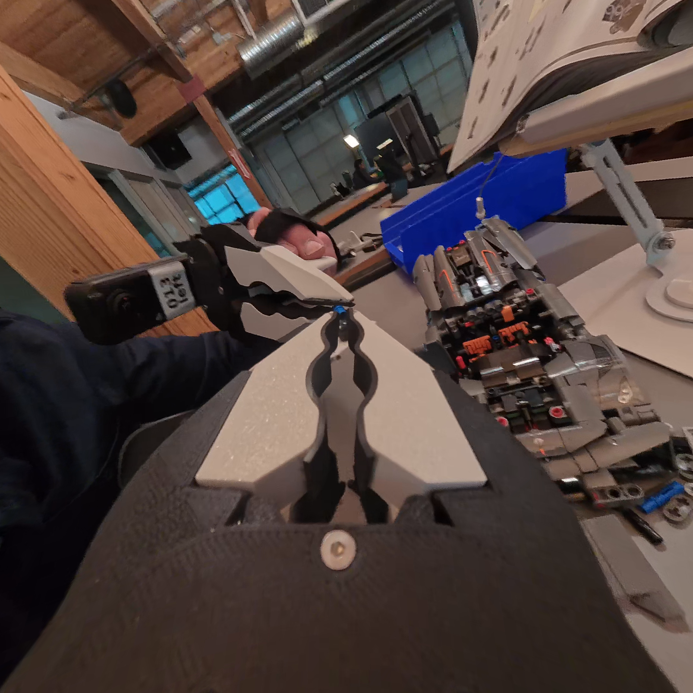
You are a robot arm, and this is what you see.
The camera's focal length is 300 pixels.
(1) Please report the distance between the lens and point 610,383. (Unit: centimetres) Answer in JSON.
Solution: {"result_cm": 18.3}
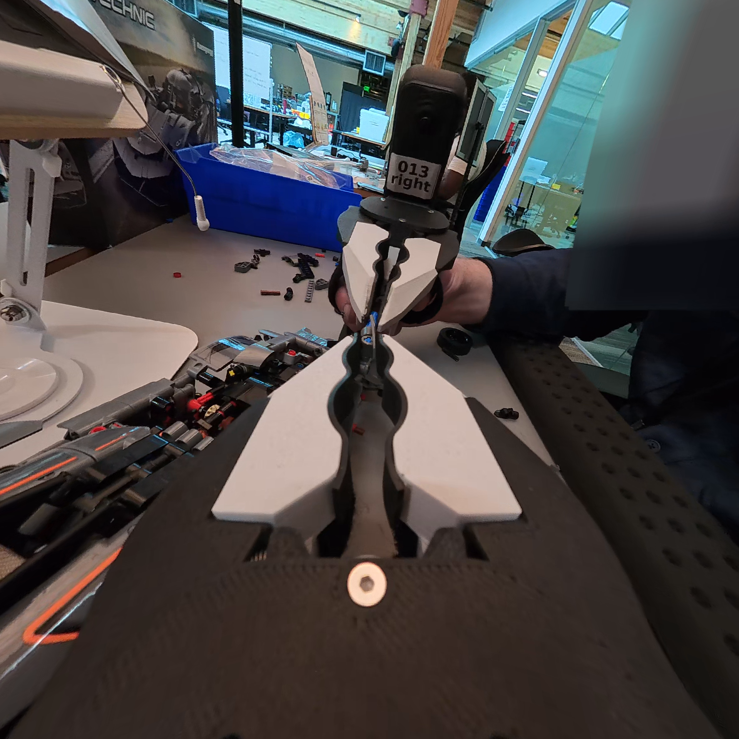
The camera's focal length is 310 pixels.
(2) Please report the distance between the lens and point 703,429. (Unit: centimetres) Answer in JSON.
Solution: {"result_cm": 29.6}
